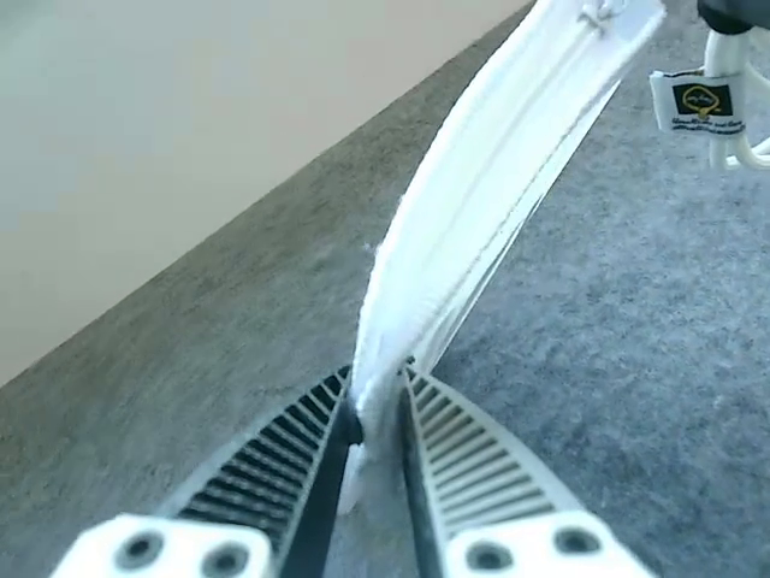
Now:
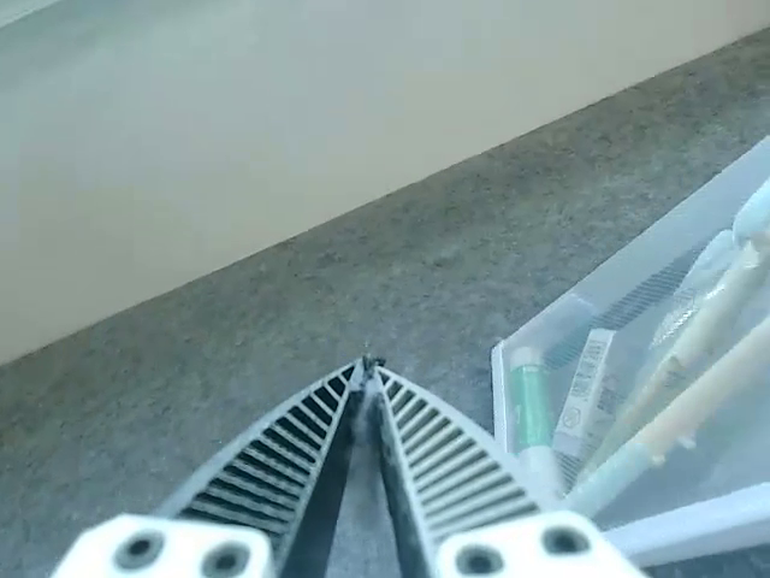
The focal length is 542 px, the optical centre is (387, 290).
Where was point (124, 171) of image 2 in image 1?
out of view
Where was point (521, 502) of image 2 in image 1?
on the gripper
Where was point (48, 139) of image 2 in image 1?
out of view
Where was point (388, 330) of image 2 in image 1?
[280, 348]
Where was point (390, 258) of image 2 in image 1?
[270, 270]
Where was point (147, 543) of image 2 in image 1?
on the gripper
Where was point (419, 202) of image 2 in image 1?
[289, 204]
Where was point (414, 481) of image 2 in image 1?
on the gripper
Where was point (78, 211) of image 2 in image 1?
out of view
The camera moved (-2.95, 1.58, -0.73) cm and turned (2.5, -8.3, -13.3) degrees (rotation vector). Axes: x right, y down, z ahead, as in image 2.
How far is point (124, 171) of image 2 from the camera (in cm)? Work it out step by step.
Same point in image 1: out of view, so can't triangulate
Depth ≈ 45.3 cm
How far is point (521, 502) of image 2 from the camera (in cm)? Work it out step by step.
Same point in image 1: it moves with the camera, so can't triangulate
Depth ≈ 8.6 cm
